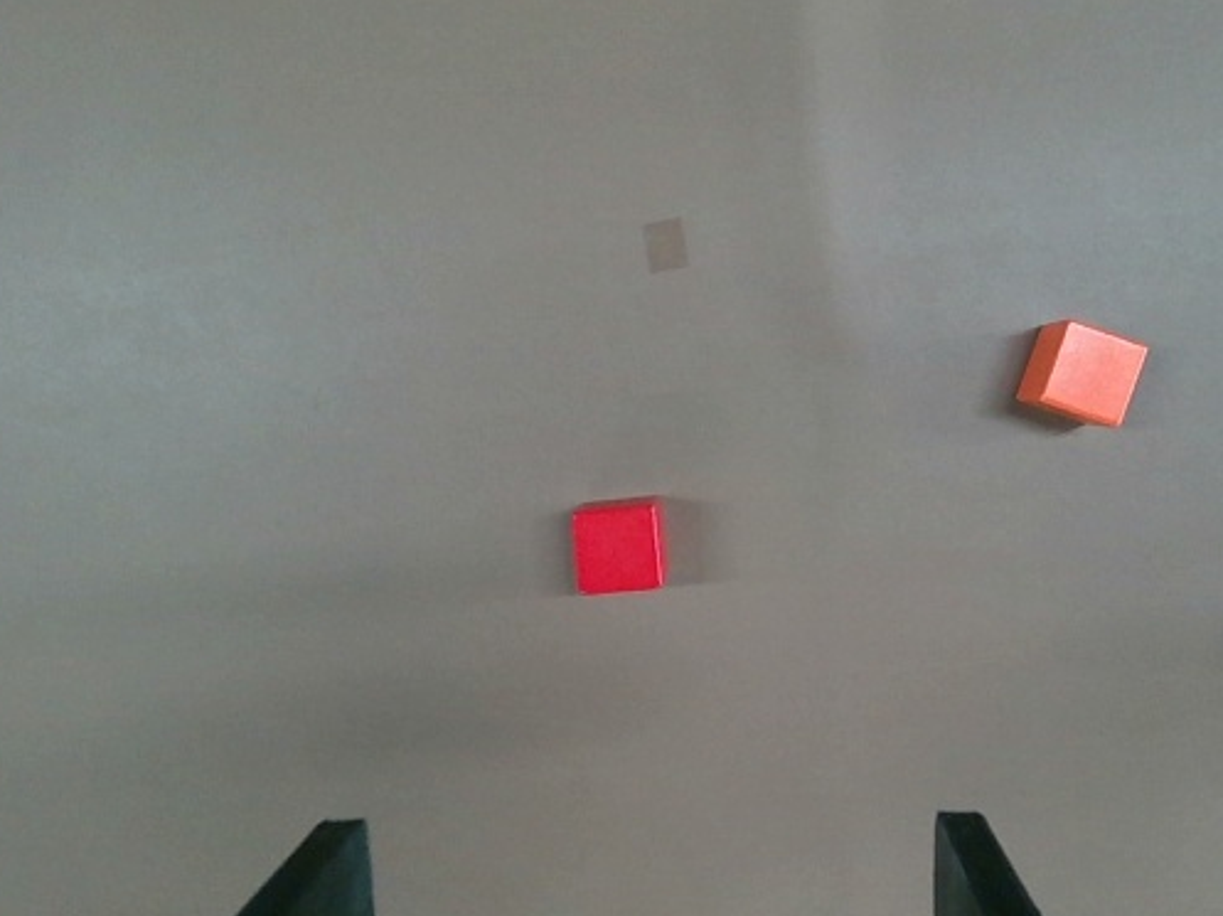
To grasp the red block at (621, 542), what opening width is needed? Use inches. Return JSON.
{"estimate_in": 2.1}
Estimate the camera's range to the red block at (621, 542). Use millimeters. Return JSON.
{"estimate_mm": 544}
